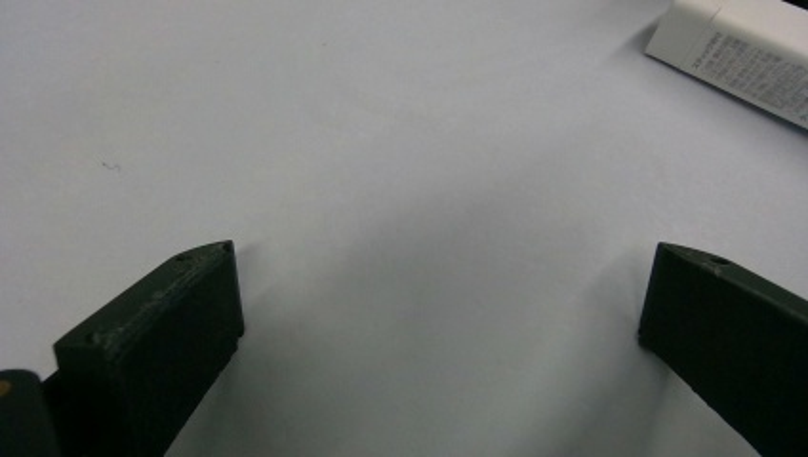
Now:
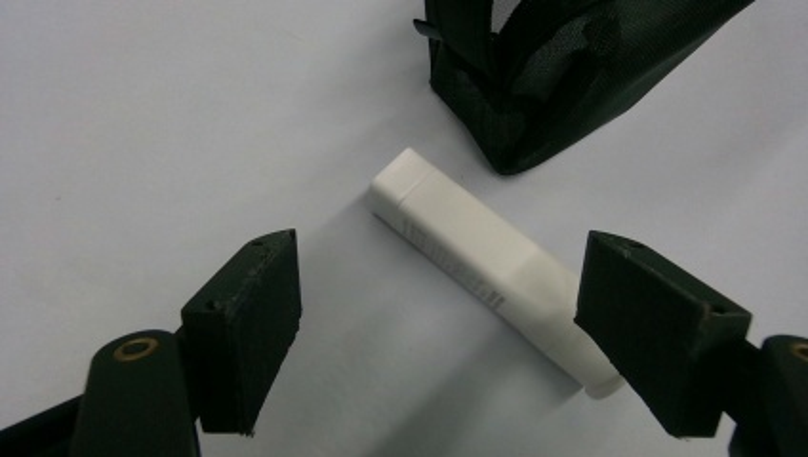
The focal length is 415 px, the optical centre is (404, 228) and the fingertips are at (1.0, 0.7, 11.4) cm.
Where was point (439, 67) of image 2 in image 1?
out of view
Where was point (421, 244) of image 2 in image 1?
[722, 70]
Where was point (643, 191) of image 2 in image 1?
out of view
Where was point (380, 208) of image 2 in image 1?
[670, 40]
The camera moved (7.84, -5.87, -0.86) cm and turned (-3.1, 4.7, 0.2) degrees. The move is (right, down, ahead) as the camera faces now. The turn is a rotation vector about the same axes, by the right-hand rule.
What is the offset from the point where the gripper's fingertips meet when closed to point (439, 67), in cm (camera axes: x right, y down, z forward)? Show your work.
Same point in image 1: out of view, so can't triangulate
Estimated depth ≈ 15.3 cm
Right of the camera = (x - centre x) · depth / focal length = (439 - 404) · 15.3 / 415 = 1.3 cm
Down from the camera = (y - centre y) · depth / focal length = (67 - 228) · 15.3 / 415 = -5.9 cm
Offset = (right, down, depth) - fingertips = (1.3, -5.9, 15.3) - (1.0, 0.7, 11.4) = (0.3, -6.6, 3.9) cm
Is that point where the fingertips would close? no
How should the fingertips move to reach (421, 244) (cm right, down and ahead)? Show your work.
Same point in image 1: (722, 70)
Lens distortion: small
With the camera's turn undone = (722, 70) rotated by (3.1, -4.7, -0.2) degrees = (677, 53)
Parallax in x = 677 - 421 = 256 px
Pixels from centre = 677 - 404 = 273 px
Depth = (focal length · move right - pixels from centre · move ahead) / parallax = (415 · 7.84 - 273 · (-0.86)) / 256 = (3253.6 - (-234.78)) / 256 = 3488.38 / 256 = 13.6 cm
Right of the camera = (x - centre x) · depth / focal length = (421 - 404) · 13.6 / 415 = 0.6 cm
Down from the camera = (y - centre y) · depth / focal length = (244 - 228) · 13.6 / 415 = 0.5 cm
Offset = (right, down, depth) - fingertips = (0.6, 0.5, 13.6) - (1.0, 0.7, 11.4) = (-0.4, -0.2, 2.2) cm
Is that point where the fingertips would close? no
